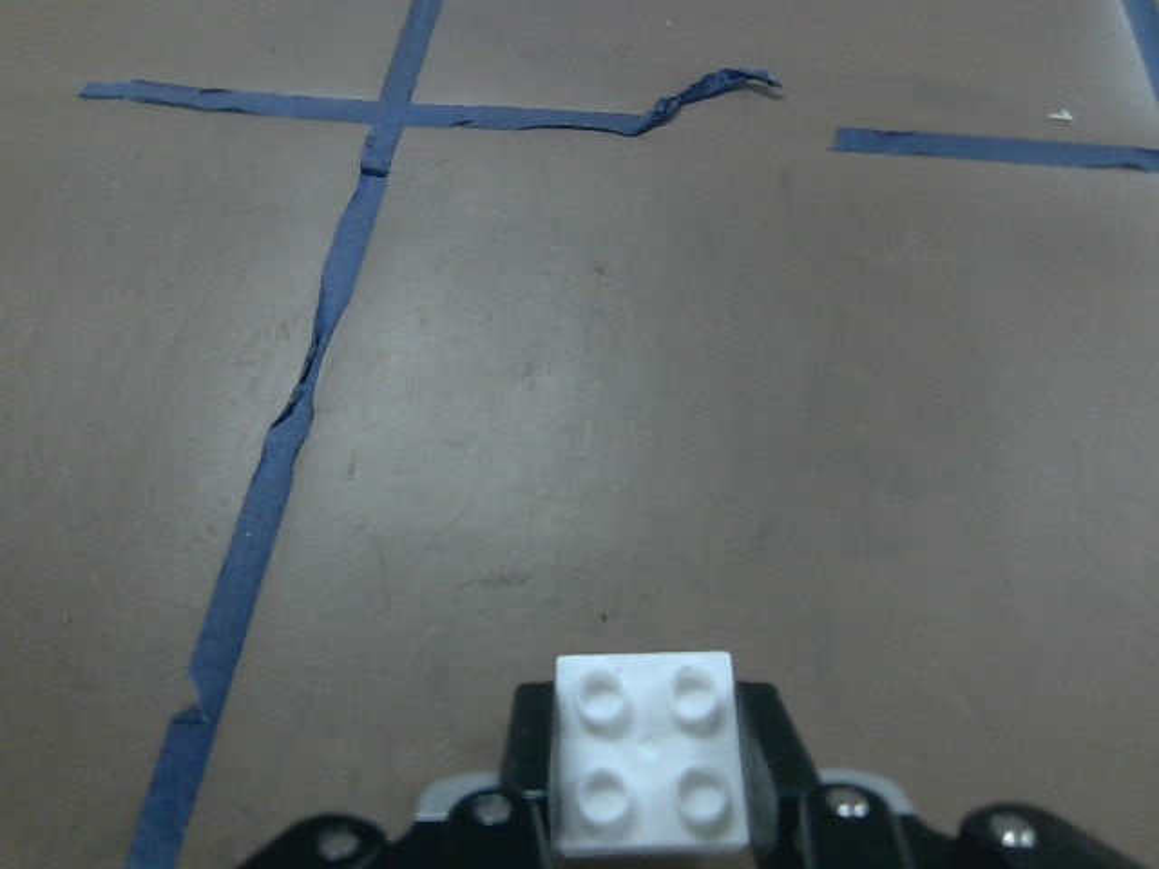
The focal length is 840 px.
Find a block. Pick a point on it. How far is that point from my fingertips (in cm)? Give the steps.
Where the fingertips would meet: pixel (647, 743), depth ≈ 16.0 cm
Block: pixel (645, 761), depth ≈ 14.2 cm
Forward = object depth − fingertip depth = 14.2 − 16.0 = -1.8 cm
Right of the fingertips ≈ -0.1 cm
Down from the fingertips ≈ -0.4 cm
Distance = √(forward² + right² + down²) = √((-1.8)² + (-0.1)² + (-0.4)²) = 1.8 cm
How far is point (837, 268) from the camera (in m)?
0.23
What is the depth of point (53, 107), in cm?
26.6
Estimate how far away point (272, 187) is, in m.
0.25
